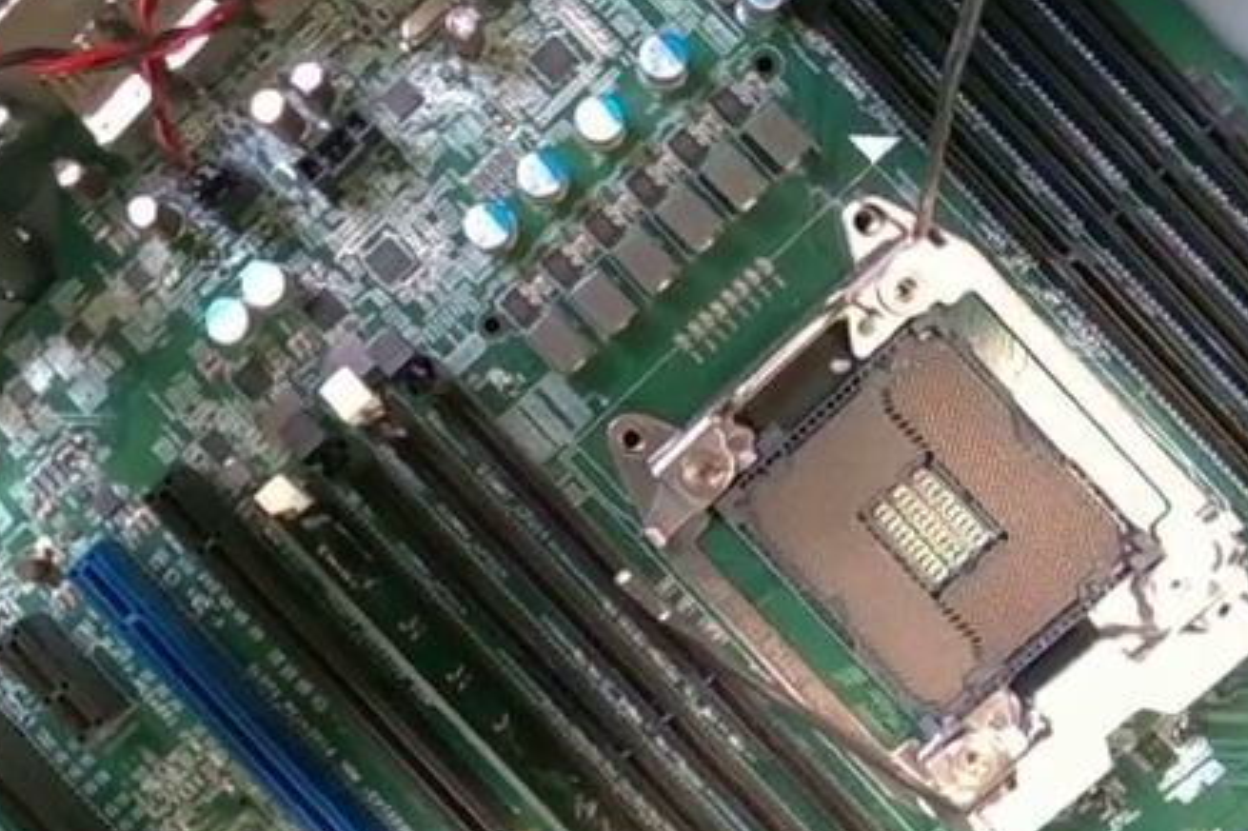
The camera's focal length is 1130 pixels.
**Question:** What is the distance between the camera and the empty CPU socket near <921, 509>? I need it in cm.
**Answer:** about 20.1 centimeters

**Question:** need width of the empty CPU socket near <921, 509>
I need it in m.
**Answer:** about 0.088 meters

